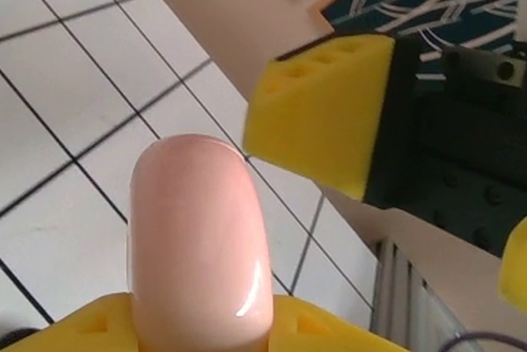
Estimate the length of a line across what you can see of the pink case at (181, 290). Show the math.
Physical size ≈ 1.9 cm
Edge pixels: (132, 295), (272, 283)
Apparent size = sqrt((272 - 132)^2 + (295 - 283)^2) = 141 px
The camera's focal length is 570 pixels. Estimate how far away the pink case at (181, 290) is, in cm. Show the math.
Distance from the camera = focal length * physical size / apparent size = 570 * 1.9 / 141 = 7.7 cm
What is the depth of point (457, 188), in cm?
18.8
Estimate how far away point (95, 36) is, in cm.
49.4
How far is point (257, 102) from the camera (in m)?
0.167
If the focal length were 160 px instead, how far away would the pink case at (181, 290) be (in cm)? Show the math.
Distance from the camera = focal length * physical size / apparent size = 160 * 1.9 / 141 = 2.2 cm
